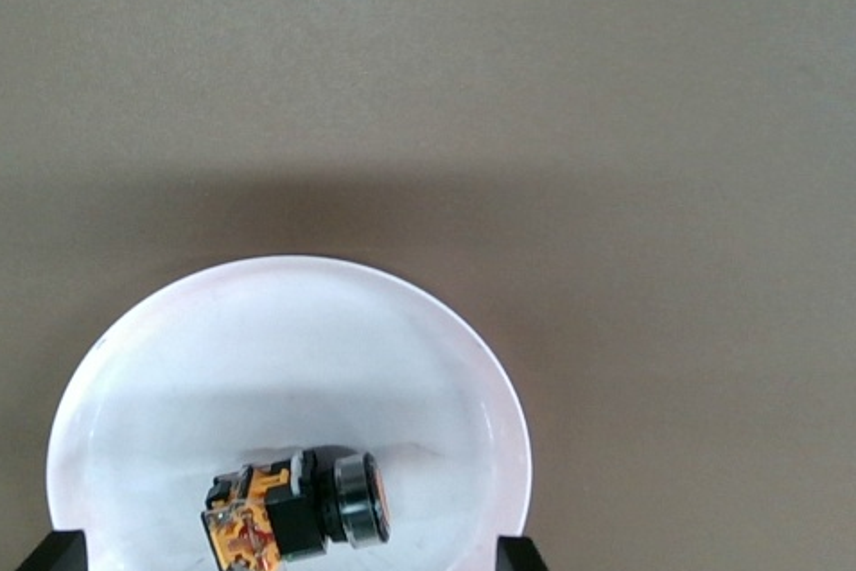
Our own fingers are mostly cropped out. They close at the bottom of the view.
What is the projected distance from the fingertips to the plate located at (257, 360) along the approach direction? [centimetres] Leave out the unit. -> 10.9
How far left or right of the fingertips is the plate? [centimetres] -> 2.1 to the left
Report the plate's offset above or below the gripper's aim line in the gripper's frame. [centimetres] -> 2.4 up
